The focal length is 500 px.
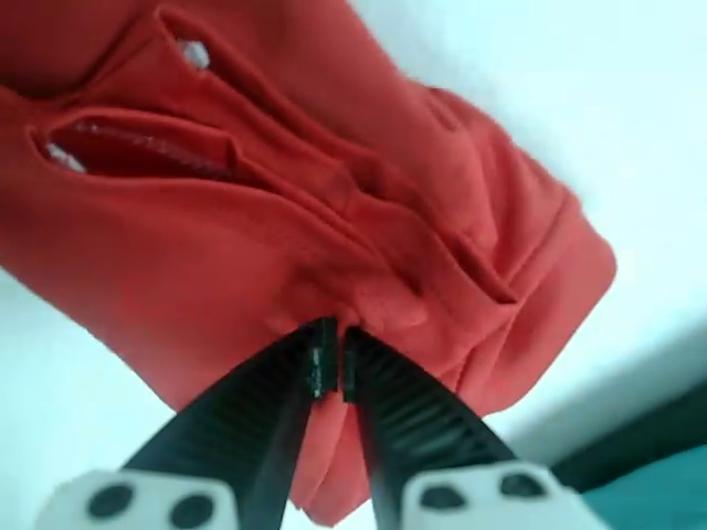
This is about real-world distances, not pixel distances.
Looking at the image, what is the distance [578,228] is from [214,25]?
102 millimetres

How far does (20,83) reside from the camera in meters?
0.118

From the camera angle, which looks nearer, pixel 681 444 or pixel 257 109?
pixel 257 109

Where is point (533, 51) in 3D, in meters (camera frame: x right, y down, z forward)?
(0.042, -0.053, 0.125)

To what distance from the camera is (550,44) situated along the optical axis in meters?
0.124

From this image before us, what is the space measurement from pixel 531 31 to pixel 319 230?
0.071 m

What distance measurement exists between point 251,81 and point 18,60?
55 mm

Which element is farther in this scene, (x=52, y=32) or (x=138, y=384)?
(x=138, y=384)

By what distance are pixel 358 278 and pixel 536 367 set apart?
0.193 ft

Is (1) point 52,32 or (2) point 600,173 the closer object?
(1) point 52,32

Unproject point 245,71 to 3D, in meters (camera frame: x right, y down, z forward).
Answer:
(-0.027, -0.045, 0.115)

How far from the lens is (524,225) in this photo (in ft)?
0.413

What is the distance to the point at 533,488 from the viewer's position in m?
0.076

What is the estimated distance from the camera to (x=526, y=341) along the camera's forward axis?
14.1cm

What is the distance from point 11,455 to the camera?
175mm

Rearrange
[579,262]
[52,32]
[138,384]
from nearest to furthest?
1. [52,32]
2. [579,262]
3. [138,384]

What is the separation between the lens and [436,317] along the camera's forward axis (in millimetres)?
131

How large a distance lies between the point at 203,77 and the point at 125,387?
10.5 cm

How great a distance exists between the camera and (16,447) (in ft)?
0.571

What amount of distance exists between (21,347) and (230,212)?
3.57 inches

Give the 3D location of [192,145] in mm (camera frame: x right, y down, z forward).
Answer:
(-41, -29, 121)

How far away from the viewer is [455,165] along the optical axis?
118 millimetres

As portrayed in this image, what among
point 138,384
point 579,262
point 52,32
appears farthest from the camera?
point 138,384
